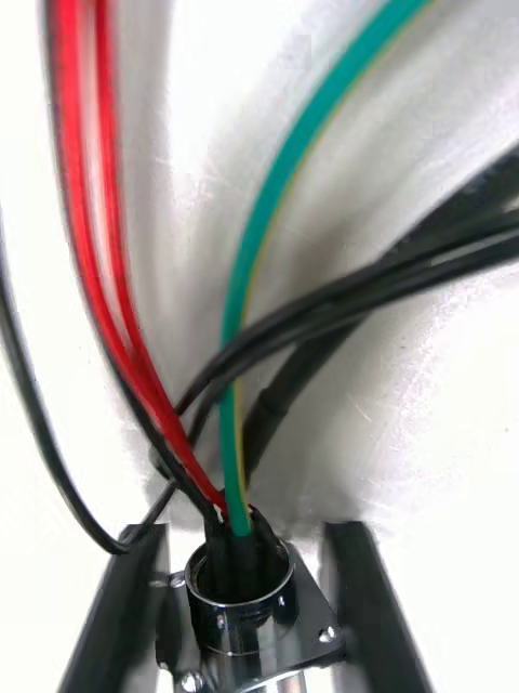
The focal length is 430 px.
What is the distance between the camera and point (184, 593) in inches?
3.74

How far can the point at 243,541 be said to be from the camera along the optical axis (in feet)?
0.290

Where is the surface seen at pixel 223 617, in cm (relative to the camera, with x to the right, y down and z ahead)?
(-0.7, 5.6, 8.6)

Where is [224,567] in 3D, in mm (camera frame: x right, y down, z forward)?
(-7, 47, 89)

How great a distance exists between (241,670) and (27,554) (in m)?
0.073

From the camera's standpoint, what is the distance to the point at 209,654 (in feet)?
0.283

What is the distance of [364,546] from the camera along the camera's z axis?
0.093 m

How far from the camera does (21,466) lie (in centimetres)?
10.1

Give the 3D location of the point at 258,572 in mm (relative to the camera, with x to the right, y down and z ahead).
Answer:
(1, 49, 90)

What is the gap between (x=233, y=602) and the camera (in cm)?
8.8

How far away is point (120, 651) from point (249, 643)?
2.7cm

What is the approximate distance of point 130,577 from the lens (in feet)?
0.282

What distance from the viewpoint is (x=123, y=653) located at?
0.071 metres

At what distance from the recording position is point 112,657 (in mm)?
70
